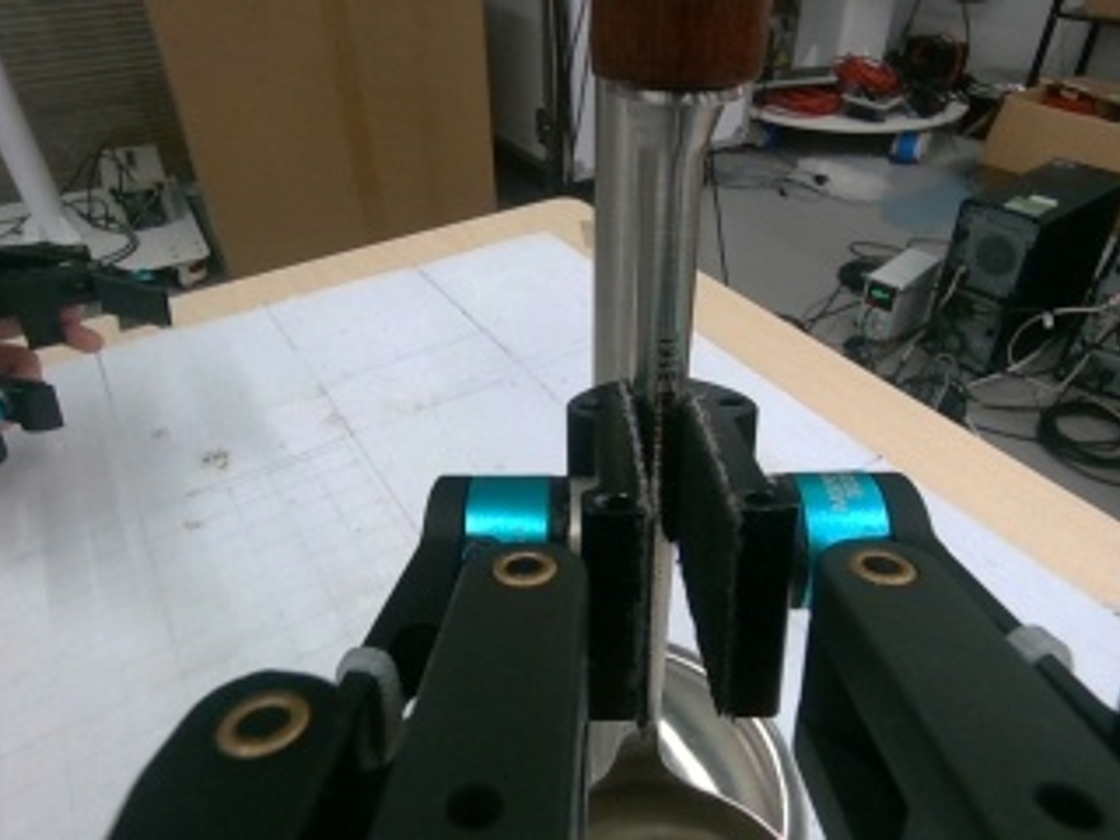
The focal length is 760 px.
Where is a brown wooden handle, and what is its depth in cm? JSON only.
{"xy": [673, 40], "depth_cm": 8.7}
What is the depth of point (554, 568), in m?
0.070
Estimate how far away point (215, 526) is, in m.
0.418
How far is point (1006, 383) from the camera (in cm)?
167.4
